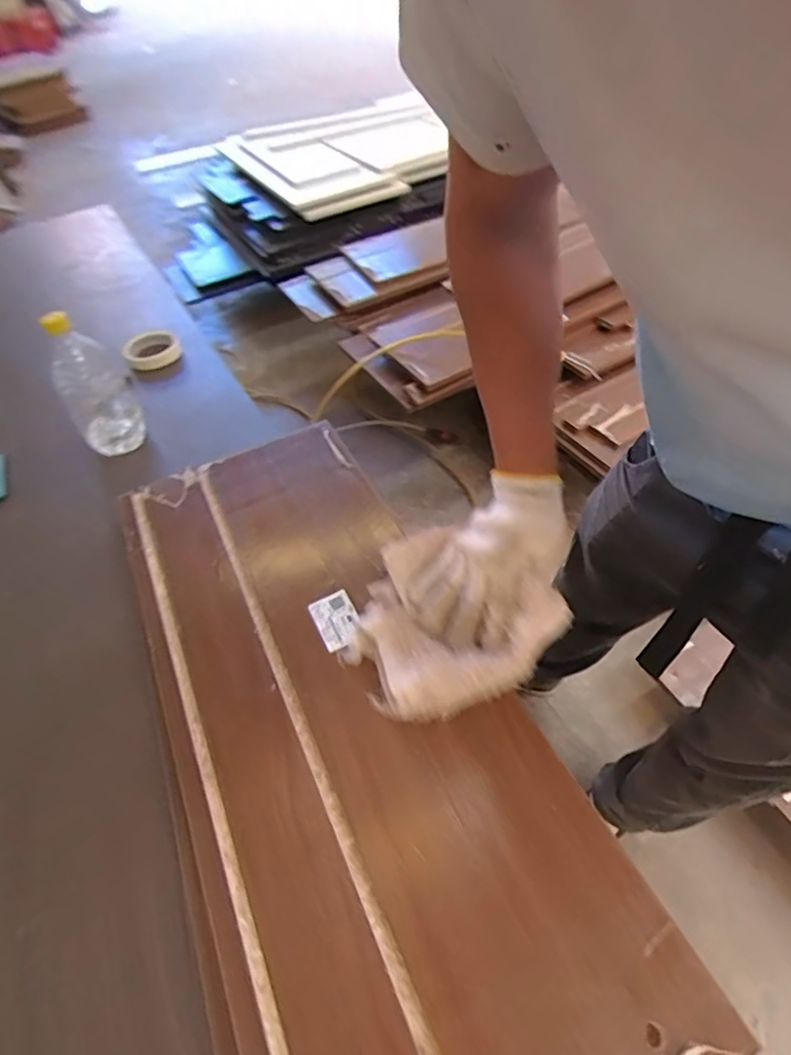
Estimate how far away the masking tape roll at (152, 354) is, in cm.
97.8
